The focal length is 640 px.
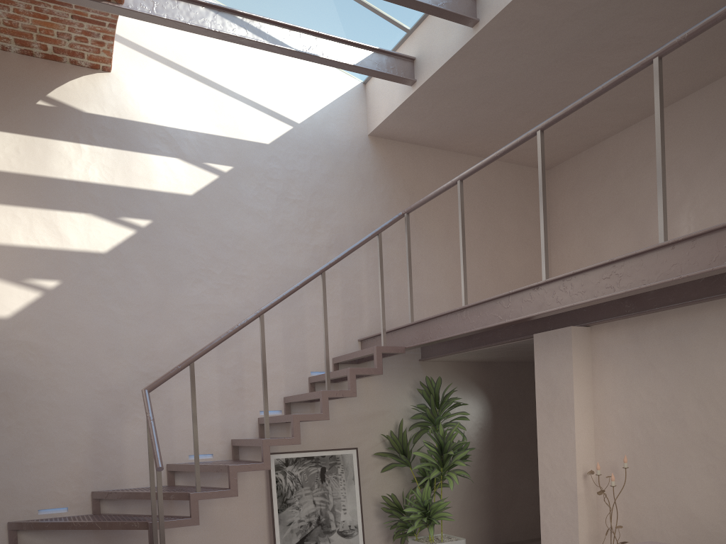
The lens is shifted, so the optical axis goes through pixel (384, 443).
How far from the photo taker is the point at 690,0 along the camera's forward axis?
4.50 meters

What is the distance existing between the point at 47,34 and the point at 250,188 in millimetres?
1817

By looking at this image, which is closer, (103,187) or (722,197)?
(103,187)

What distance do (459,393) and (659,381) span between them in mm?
2918

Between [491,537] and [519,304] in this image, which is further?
[491,537]

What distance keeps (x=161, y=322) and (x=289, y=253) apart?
53.8 inches

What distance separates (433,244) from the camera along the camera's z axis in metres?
6.74

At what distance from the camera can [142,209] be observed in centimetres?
538

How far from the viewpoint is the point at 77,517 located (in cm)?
505

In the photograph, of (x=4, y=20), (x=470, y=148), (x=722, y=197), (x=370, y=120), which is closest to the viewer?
(x=4, y=20)

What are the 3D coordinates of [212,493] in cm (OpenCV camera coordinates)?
(-128, 37, 475)

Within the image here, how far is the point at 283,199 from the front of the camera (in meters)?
5.96

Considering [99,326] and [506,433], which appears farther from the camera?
[506,433]

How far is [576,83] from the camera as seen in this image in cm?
556

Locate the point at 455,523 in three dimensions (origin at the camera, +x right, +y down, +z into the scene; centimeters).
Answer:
(76, 85, 688)

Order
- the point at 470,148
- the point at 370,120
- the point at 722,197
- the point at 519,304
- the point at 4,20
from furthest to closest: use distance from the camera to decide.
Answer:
1. the point at 470,148
2. the point at 370,120
3. the point at 722,197
4. the point at 4,20
5. the point at 519,304

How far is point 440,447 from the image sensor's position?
577 cm

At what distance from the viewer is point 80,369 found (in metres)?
5.17

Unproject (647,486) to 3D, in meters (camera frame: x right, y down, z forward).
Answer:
(1.75, 0.29, 4.27)

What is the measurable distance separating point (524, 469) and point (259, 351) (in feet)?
10.8

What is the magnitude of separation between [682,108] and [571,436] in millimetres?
3589

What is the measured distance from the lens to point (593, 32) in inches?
190

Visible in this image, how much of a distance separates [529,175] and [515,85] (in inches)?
74.2
